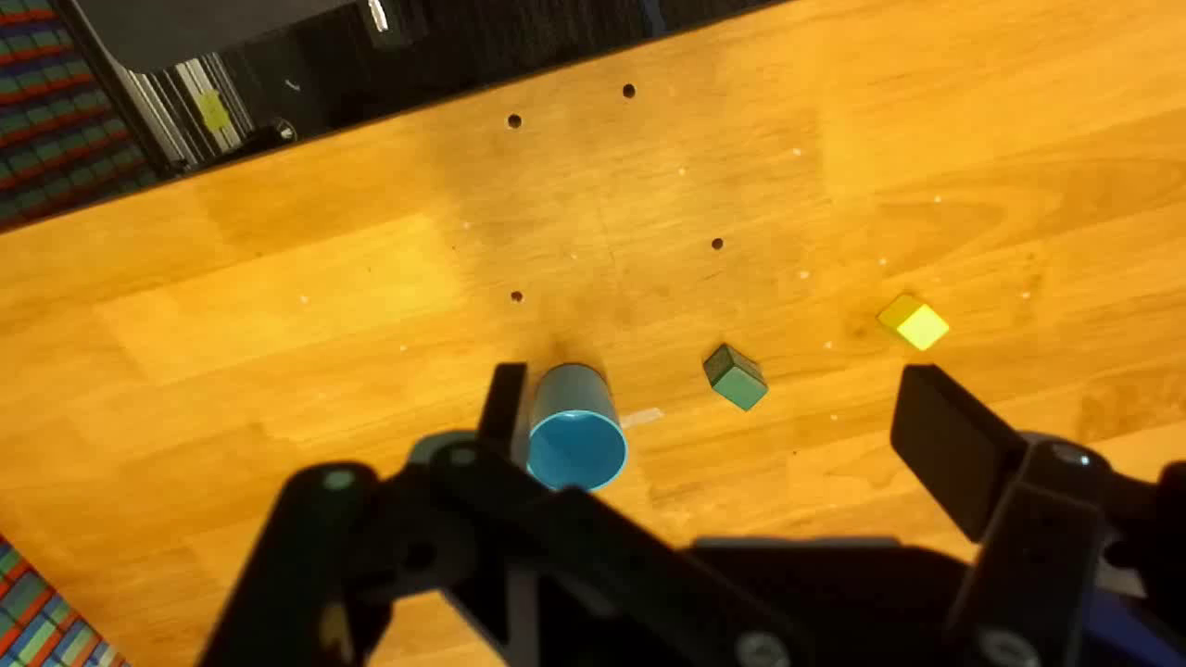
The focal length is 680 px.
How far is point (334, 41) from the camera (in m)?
1.108
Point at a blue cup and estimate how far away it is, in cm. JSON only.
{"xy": [572, 389], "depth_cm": 53.2}
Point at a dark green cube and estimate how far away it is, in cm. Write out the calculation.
Pixel: (737, 378)
Edges: (707, 357), (762, 396)
Size in the image = √((762 − 707)² + (396 − 357)²) = 67 px
Physical size ≈ 5.5 cm
Distance = focal length × physical size ÷ size in the image = 680 × 5.5 ÷ 67 = 55.8 cm
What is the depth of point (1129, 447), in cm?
64.0
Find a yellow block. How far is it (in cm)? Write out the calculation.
Pixel: (913, 320)
Edges: (890, 304), (938, 339)
Size in the image = √((938 − 890)² + (339 − 304)²) = 59 px
Physical size ≈ 4.6 cm
Distance = focal length × physical size ÷ size in the image = 680 × 4.6 ÷ 59 = 53.0 cm
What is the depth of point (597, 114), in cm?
47.5
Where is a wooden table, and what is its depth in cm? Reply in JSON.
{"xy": [649, 277], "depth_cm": 53.5}
